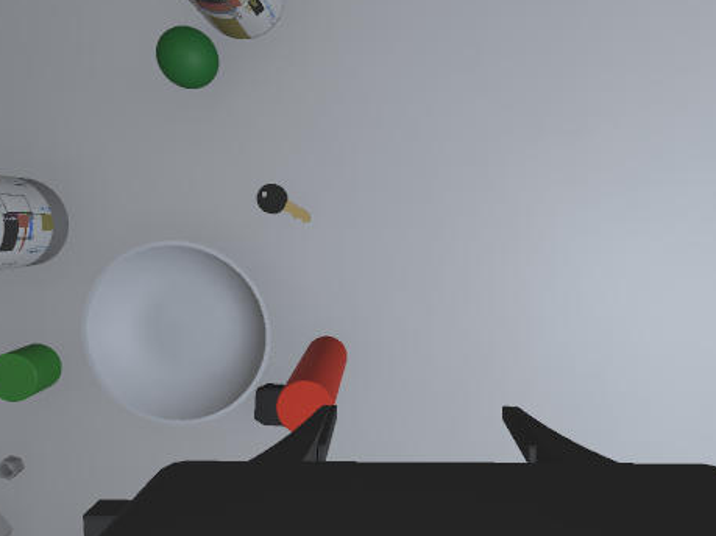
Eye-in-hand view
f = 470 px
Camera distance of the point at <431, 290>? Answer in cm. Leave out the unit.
31.4

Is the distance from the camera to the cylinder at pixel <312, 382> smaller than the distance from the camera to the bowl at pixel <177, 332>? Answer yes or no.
yes

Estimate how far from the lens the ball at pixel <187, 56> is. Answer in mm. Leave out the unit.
275

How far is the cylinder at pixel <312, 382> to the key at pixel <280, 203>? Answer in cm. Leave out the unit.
12.7

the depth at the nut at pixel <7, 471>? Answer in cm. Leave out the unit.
34.3

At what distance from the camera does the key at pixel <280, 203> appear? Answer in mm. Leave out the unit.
311

